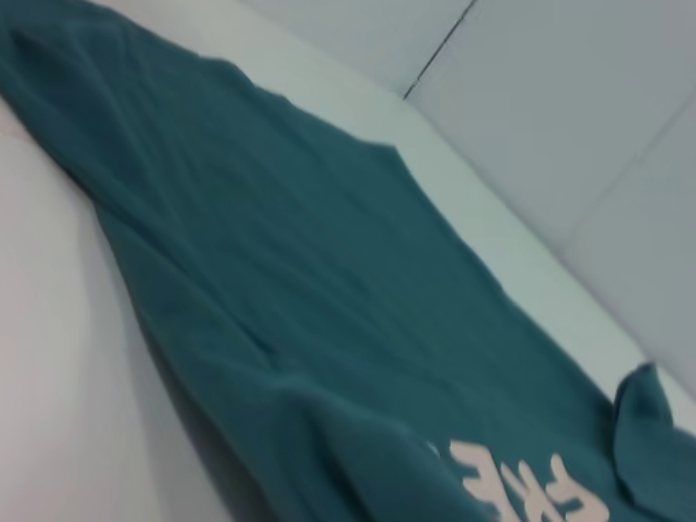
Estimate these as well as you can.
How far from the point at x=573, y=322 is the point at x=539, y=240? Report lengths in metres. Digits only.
0.259

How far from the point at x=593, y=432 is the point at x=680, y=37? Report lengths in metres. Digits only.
0.635

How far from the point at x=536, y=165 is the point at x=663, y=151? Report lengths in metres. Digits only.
0.177

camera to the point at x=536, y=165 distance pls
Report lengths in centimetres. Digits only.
114.2

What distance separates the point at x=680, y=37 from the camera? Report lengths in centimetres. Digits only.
103.5

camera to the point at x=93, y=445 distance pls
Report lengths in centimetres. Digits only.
28.6

